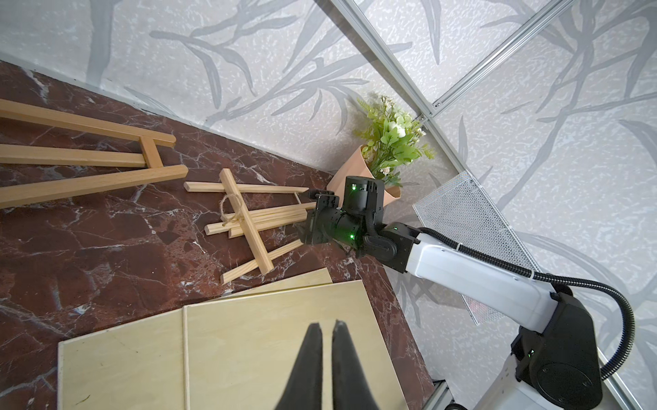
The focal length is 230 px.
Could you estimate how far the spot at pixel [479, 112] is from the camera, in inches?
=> About 29.0 in
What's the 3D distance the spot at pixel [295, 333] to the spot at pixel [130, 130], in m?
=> About 0.441 m
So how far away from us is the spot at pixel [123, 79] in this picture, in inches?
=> About 17.5 in
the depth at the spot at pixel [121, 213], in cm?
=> About 34.5 cm
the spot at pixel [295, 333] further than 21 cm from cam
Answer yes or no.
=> Yes
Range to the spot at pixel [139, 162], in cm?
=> About 38.8 cm
